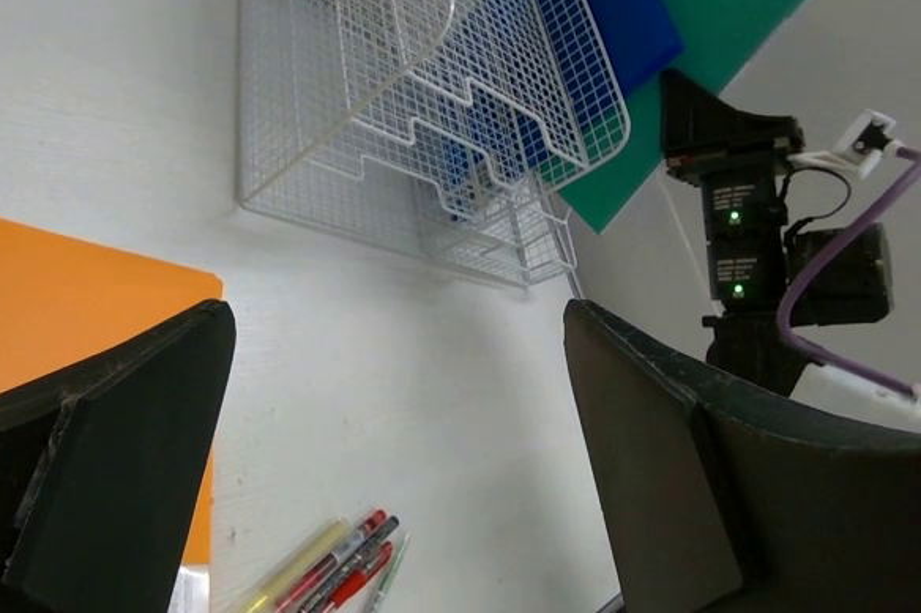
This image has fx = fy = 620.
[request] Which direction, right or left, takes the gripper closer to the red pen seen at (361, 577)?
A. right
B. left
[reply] B.
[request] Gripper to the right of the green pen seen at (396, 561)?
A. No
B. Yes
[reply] B.
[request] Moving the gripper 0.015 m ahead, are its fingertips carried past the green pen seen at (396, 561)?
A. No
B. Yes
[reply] A.
